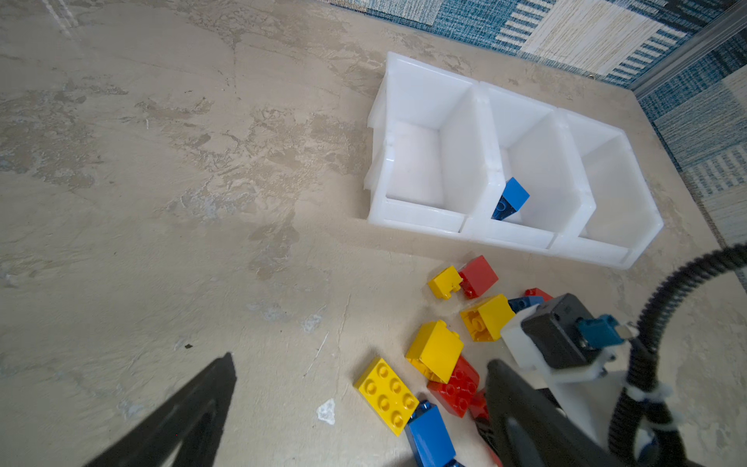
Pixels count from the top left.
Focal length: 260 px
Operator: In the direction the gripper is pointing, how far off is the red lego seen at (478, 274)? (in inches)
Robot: 7.1
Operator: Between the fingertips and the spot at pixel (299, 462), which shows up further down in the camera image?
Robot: the spot at pixel (299, 462)
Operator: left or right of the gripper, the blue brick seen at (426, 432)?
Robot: right
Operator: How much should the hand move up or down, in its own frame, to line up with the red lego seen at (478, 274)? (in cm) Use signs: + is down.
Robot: 9.3
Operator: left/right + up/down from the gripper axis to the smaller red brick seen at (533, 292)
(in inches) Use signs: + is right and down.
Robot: (8.3, 4.7)
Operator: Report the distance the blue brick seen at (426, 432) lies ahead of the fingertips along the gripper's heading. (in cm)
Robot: 6.5
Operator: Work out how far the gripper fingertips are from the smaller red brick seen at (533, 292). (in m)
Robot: 0.305
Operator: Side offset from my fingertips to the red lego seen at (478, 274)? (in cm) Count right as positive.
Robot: 13.9
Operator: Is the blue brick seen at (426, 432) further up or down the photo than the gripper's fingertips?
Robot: down
